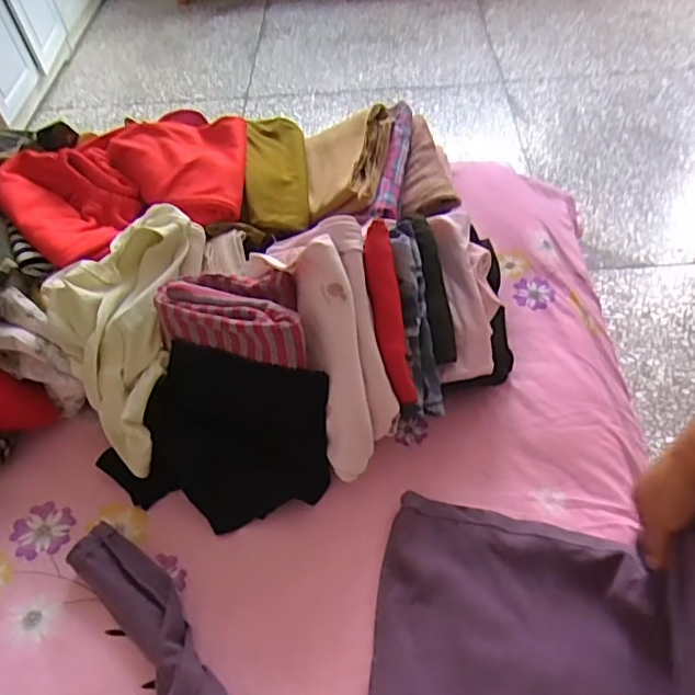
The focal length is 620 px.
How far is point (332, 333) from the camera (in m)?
0.65
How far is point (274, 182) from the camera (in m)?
0.91
